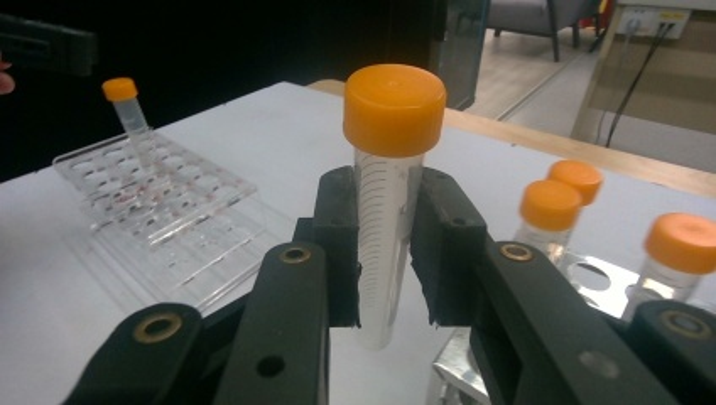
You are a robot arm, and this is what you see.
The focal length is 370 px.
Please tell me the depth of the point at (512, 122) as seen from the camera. 2104 millimetres.
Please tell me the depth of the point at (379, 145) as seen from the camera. 69 millimetres.
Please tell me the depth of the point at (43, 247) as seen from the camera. 312 millimetres.
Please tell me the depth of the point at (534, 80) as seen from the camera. 2696 millimetres.
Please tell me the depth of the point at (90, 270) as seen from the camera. 290 millimetres.
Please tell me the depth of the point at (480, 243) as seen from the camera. 76 millimetres.
